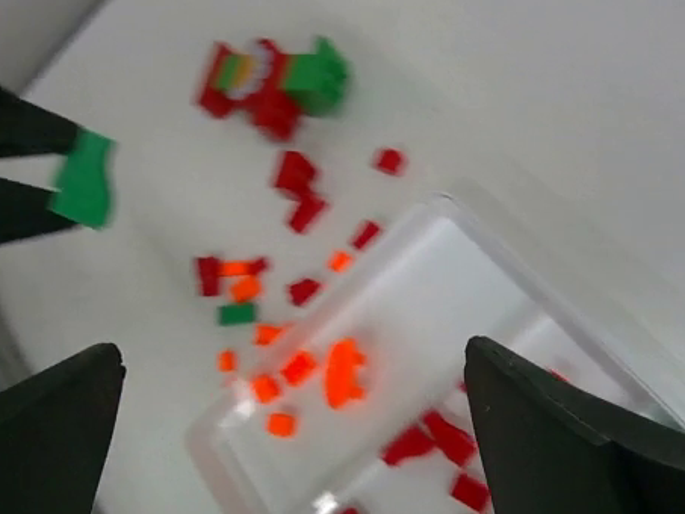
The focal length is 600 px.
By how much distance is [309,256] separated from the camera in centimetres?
47.9

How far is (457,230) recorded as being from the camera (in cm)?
43.4

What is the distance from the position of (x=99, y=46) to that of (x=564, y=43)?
47.8cm

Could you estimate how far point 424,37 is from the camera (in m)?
0.494

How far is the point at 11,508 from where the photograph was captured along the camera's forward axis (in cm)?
9.1

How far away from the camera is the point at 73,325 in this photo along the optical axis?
55.1 cm

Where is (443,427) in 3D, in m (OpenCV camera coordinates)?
(0.065, 0.109, 0.384)

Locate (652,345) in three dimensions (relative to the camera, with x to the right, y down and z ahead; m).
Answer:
(0.191, 0.055, 0.374)

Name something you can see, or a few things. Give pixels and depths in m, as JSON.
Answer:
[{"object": "tray", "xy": [431, 295], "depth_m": 0.428}]

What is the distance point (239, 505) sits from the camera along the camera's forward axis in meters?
0.437

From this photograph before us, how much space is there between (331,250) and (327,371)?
97 mm

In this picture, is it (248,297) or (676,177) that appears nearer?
(676,177)

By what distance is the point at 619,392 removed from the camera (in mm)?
364

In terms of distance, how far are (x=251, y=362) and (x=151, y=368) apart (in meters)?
0.099

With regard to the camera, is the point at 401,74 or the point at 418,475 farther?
the point at 401,74

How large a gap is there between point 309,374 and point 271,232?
126 millimetres

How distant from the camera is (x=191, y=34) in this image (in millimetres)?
596
